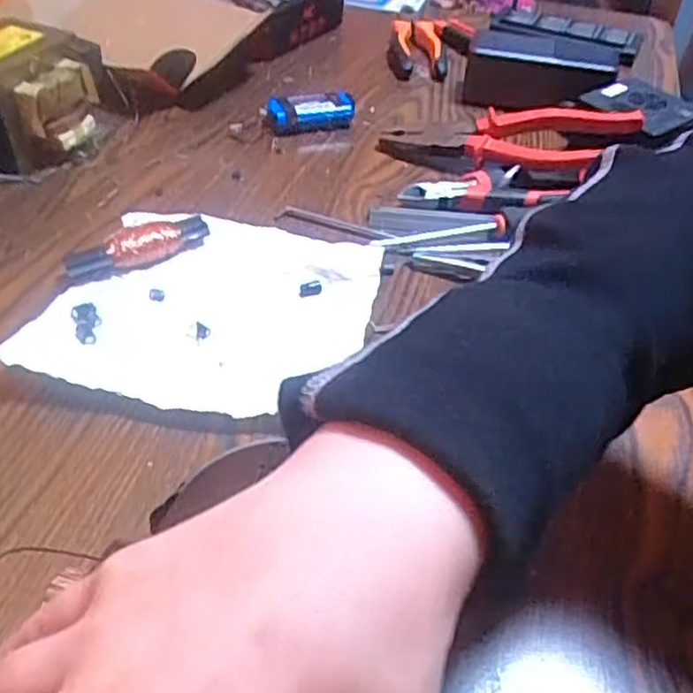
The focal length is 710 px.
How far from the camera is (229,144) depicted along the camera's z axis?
568mm

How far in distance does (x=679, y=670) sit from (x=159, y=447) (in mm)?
254

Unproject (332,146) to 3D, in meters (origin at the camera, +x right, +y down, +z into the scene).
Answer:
(-0.011, -0.164, 0.580)

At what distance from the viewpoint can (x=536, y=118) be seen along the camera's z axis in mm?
533

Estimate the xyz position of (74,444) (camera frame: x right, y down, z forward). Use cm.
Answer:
(-13.6, 4.9, 35.5)

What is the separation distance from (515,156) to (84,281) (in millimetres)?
313

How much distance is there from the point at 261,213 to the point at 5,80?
19.4 cm

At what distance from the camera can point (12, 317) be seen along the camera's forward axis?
1.367 feet

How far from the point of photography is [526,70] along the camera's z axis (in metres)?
0.600

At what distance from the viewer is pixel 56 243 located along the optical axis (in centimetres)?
46.4

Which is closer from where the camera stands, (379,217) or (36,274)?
(36,274)

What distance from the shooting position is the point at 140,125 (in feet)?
1.922

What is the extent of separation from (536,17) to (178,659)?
0.762 m

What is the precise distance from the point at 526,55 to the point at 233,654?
57.9 cm

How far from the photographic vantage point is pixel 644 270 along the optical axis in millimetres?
203

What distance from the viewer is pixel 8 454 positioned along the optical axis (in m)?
0.349

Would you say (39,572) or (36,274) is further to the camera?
(36,274)

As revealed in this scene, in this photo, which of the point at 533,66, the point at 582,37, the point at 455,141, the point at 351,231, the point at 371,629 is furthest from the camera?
the point at 582,37

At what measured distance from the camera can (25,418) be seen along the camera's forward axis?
0.367 metres

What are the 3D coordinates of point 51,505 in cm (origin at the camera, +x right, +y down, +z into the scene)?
(-13.7, 7.4, 32.9)

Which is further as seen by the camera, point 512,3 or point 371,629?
point 512,3

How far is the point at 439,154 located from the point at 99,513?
36.9 centimetres

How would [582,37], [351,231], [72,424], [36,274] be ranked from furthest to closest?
[582,37], [351,231], [36,274], [72,424]
